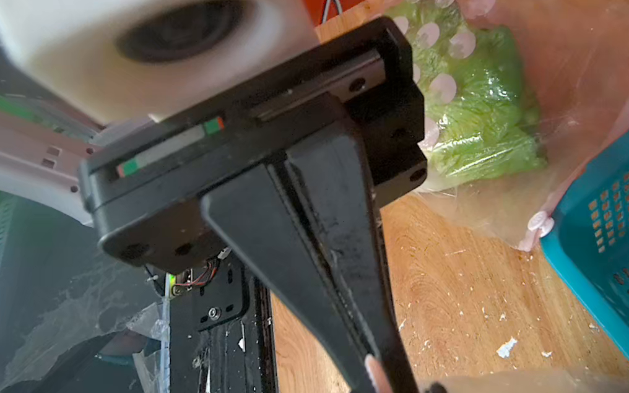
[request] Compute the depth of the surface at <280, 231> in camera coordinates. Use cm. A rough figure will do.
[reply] ~11 cm
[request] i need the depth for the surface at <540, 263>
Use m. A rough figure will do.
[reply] ~0.36 m
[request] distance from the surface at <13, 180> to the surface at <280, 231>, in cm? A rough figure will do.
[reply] ~34 cm
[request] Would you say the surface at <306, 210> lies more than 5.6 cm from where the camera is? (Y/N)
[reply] Y
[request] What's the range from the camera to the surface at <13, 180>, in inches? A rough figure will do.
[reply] ~15 in
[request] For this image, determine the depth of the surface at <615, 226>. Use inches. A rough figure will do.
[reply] ~12 in
